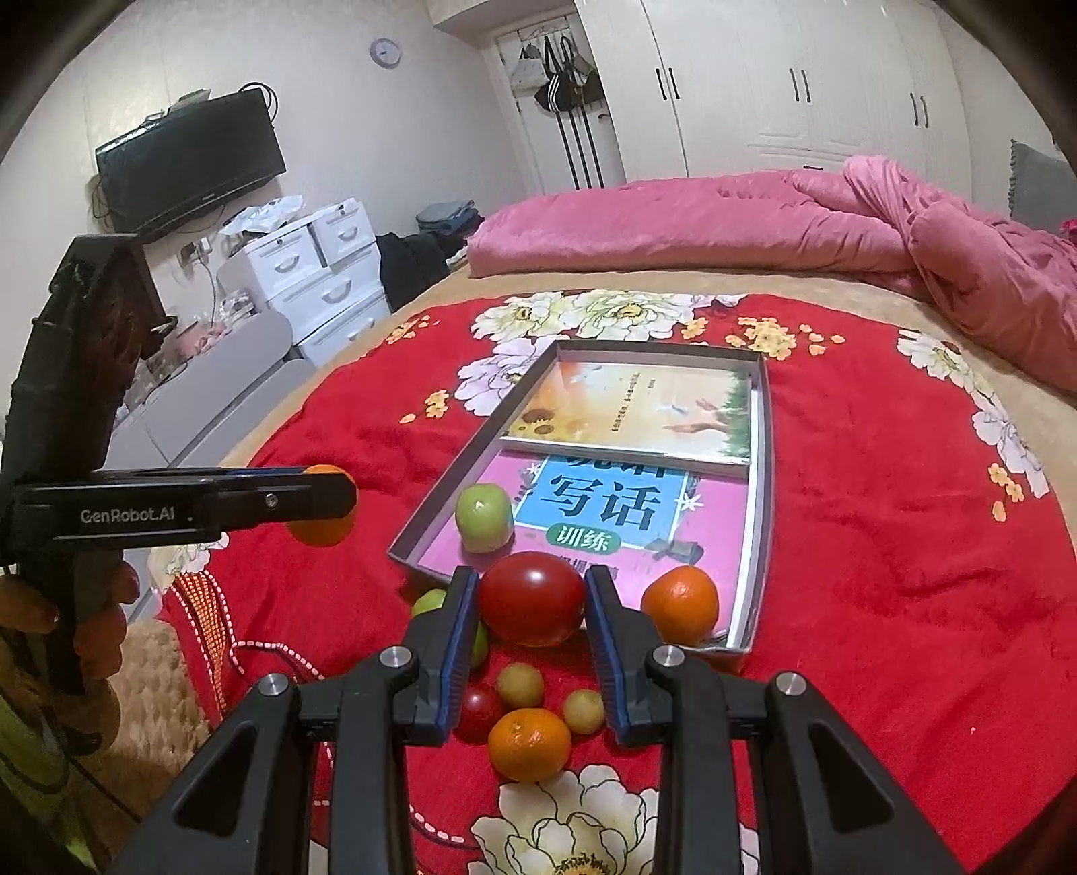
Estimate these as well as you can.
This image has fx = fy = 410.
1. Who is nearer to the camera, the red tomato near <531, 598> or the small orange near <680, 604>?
red tomato
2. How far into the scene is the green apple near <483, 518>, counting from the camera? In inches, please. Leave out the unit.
10.2
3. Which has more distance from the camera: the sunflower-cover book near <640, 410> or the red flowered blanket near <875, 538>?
sunflower-cover book
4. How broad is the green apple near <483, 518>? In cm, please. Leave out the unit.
3.7
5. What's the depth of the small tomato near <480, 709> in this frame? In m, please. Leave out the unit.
0.190
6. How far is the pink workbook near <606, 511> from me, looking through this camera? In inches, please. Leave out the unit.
11.1
